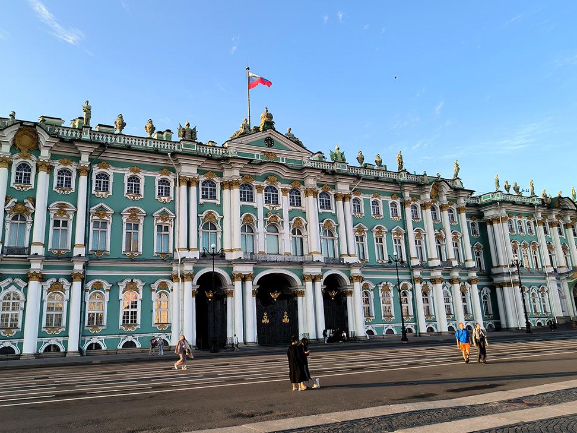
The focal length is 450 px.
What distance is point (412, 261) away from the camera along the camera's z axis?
160 feet

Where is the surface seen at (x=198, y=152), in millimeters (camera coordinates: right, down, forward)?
(-7930, -5595, 39827)

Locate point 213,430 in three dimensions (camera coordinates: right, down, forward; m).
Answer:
(-1.45, 4.13, 8.75)

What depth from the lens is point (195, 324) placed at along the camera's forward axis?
118 ft

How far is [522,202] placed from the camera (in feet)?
201

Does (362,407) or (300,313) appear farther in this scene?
(300,313)

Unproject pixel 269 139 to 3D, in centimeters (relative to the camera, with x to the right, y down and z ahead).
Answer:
(-181, -743, 4375)

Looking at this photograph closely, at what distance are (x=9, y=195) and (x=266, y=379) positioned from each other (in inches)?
1040

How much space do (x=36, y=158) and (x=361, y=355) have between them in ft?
90.4

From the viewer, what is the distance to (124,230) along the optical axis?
3624 cm

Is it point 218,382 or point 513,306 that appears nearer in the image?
point 218,382

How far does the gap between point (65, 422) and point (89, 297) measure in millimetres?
26021

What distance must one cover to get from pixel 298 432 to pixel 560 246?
66013 millimetres

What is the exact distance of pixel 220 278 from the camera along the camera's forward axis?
38.7 m

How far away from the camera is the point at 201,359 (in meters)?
27.9

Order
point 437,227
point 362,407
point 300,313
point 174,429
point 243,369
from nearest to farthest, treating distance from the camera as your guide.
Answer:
point 174,429
point 362,407
point 243,369
point 300,313
point 437,227

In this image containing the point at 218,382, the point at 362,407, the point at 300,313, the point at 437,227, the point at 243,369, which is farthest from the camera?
the point at 437,227

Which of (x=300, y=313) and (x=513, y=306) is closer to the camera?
(x=300, y=313)

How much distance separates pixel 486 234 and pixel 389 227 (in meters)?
18.2

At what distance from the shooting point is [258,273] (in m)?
39.4

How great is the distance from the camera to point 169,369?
71.9 ft

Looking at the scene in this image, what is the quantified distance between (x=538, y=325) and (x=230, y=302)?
4171cm

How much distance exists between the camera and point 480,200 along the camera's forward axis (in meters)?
60.3
